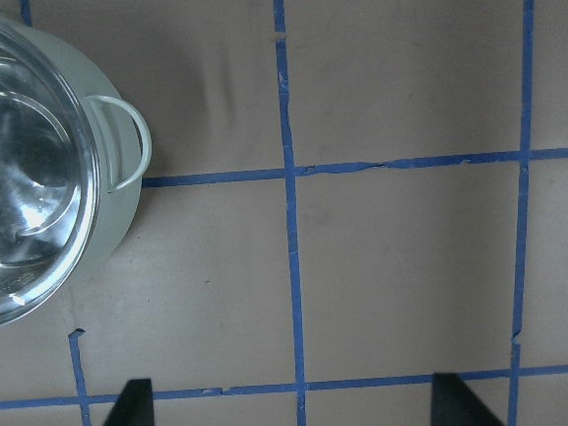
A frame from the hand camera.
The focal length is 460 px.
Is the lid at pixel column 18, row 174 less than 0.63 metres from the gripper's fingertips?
Yep
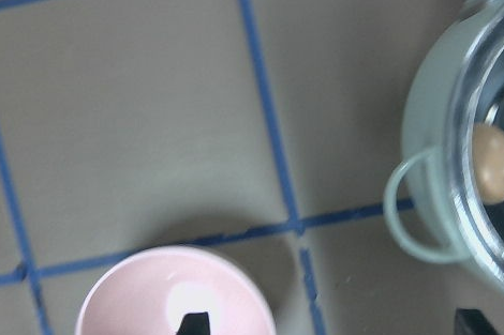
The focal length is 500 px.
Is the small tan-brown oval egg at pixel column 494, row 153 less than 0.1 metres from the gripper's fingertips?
Nope
